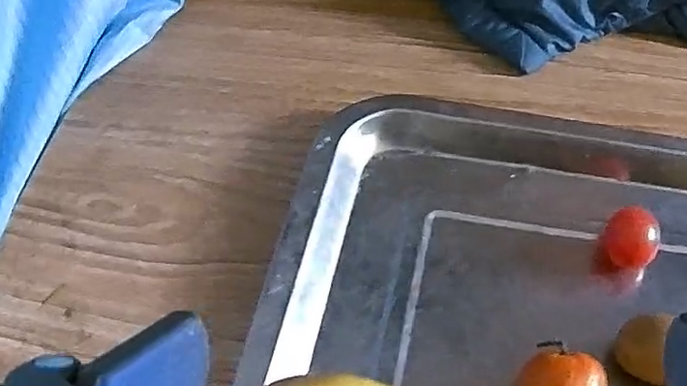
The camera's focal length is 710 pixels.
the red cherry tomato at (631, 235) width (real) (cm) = 2.5
